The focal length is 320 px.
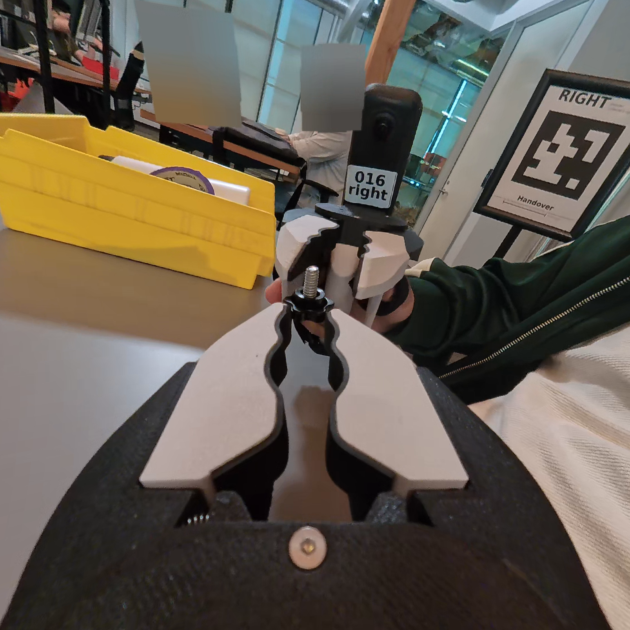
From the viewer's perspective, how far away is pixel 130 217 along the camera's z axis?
34.2 cm

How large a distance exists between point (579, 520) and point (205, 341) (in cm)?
30.0

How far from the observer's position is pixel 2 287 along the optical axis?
0.863ft

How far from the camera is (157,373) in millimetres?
238

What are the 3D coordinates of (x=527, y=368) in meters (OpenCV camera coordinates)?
(0.231, 0.060, 0.340)

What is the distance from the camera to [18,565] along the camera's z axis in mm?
125

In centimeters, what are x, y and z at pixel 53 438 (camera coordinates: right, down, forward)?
(-14.7, 7.0, 17.3)

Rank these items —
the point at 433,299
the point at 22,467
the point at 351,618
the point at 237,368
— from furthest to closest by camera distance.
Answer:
the point at 433,299, the point at 22,467, the point at 237,368, the point at 351,618

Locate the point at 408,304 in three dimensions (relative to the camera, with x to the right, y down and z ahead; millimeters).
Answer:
(89, -9, 303)

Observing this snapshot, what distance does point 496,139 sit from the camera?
3.125 m

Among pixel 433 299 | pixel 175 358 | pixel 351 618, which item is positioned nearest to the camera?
pixel 351 618

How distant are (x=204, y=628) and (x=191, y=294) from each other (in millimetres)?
343

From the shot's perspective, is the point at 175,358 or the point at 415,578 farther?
the point at 175,358

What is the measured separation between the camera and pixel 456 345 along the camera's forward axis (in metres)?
0.390

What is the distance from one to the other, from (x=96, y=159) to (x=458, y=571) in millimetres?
394

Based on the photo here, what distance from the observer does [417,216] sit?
4336 mm

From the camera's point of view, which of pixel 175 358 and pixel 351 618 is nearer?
pixel 351 618

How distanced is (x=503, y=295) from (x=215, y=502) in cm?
44.1

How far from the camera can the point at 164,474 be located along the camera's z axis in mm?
63

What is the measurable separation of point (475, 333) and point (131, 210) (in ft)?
1.357

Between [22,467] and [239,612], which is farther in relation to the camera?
[22,467]

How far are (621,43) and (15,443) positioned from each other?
3634 mm

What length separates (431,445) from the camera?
2.72 inches
